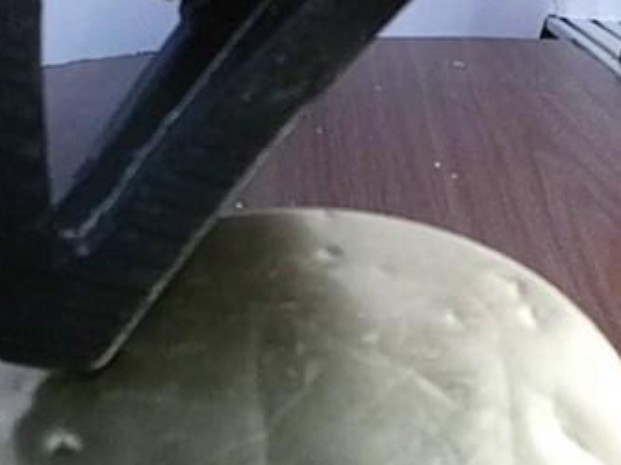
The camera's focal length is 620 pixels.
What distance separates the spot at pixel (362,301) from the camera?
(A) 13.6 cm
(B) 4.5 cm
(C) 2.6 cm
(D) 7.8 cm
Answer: (D)
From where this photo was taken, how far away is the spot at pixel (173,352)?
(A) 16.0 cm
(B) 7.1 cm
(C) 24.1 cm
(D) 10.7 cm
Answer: (B)
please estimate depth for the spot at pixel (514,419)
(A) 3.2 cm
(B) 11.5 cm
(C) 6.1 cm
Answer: (C)
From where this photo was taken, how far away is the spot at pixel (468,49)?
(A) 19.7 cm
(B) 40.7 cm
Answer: (B)
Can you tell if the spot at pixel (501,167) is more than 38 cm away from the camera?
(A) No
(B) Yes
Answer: (A)
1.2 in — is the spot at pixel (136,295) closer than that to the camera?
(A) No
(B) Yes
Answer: (A)
